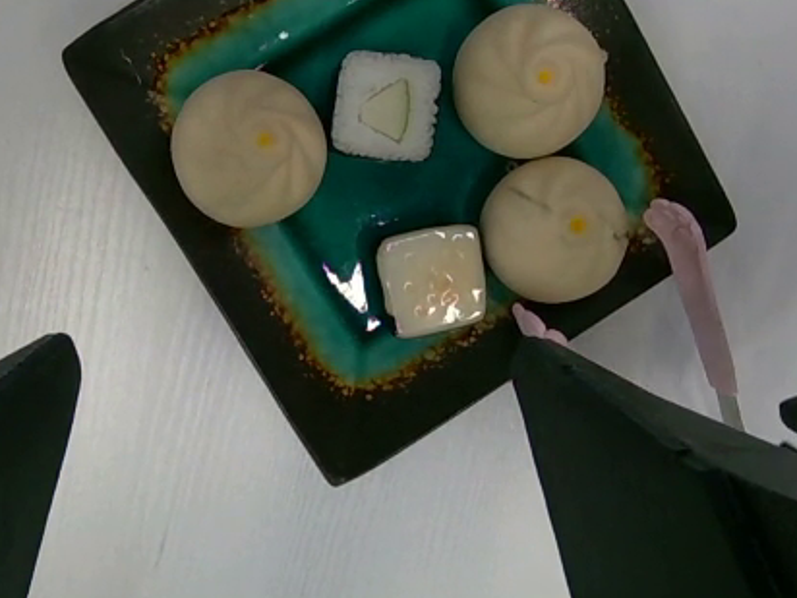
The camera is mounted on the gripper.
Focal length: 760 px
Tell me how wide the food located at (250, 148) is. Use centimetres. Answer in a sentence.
I'd estimate 5.5 centimetres.
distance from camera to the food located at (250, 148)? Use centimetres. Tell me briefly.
26.8 centimetres.
